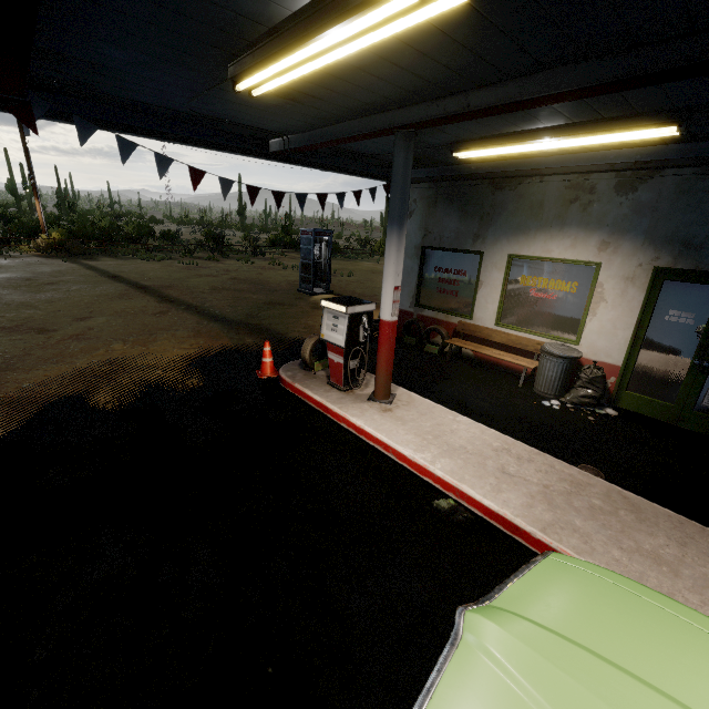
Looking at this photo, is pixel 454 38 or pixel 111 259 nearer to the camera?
pixel 454 38

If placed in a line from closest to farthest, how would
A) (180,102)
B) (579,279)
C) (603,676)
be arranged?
(603,676), (180,102), (579,279)

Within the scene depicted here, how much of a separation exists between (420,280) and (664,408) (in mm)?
5640

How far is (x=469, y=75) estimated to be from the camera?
3.39 meters

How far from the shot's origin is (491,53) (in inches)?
116

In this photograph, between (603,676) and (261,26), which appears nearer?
(603,676)

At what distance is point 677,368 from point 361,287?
13.7m

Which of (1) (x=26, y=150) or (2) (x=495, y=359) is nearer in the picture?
(2) (x=495, y=359)

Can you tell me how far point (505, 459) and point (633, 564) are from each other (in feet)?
5.18

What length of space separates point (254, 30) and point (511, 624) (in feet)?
14.5

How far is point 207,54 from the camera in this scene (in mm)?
3262

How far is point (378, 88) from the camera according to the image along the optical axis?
12.5ft

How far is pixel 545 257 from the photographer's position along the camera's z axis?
7.00m

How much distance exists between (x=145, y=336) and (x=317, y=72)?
7.74 metres

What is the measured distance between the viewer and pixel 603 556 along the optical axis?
10.5 ft

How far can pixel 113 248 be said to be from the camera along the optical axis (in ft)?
76.7

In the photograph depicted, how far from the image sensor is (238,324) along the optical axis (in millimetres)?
10406

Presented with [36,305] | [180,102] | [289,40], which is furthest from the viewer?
[36,305]

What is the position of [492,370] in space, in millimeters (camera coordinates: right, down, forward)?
(3131, 365, 8047)

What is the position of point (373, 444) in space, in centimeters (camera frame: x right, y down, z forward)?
(27, 127, 500)

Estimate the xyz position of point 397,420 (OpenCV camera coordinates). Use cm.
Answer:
(64, 99, 532)

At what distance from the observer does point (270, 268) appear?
22.9 m

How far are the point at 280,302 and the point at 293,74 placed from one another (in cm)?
1075
